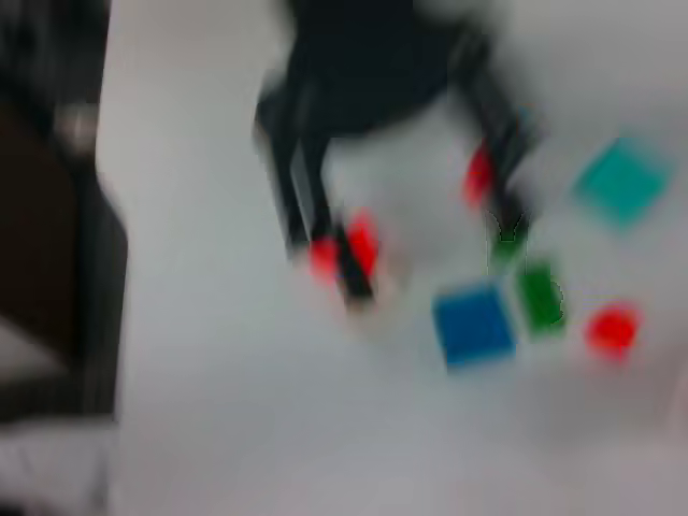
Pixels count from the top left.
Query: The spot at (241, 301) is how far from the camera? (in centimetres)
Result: roughly 31.5 cm
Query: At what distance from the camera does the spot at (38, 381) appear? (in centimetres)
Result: roughly 114.4 cm
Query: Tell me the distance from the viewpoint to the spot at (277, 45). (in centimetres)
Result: roughly 35.8 cm
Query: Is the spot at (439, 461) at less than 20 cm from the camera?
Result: nope
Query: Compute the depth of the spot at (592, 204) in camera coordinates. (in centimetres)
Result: roughly 30.6 cm
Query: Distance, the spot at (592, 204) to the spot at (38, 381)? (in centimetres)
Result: roughly 109.0 cm
